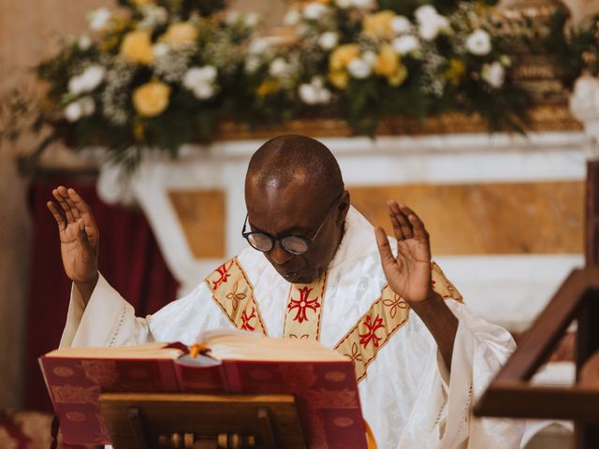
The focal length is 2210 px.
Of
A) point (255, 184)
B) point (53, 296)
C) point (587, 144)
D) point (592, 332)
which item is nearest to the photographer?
point (592, 332)

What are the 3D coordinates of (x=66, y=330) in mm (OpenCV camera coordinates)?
(-836, 382, 7939)

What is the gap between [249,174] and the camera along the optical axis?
763cm

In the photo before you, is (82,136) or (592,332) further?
(82,136)

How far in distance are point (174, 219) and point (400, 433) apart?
5.21 meters

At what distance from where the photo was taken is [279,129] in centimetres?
1232

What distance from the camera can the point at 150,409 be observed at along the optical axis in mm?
6217

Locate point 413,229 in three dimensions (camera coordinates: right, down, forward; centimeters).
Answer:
(34, 2, 663)

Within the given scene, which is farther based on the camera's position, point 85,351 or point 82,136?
point 82,136

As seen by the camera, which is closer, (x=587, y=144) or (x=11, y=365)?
(x=587, y=144)

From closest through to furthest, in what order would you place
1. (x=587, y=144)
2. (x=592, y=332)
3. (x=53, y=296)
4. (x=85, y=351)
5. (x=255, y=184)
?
1. (x=592, y=332)
2. (x=85, y=351)
3. (x=255, y=184)
4. (x=587, y=144)
5. (x=53, y=296)

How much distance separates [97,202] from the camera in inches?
547

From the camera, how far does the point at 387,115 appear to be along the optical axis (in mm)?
11793

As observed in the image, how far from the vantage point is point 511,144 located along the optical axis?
11756 millimetres

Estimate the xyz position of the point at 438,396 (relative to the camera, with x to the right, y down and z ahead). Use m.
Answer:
(0.45, 0.56, 7.17)

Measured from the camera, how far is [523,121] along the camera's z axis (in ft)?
38.1

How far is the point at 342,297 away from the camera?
818cm

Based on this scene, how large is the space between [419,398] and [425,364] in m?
0.40

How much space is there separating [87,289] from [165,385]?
1756 millimetres

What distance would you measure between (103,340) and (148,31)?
4942mm

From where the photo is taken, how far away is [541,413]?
438cm

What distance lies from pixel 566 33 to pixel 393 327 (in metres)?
4.39

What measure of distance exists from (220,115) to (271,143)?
459cm
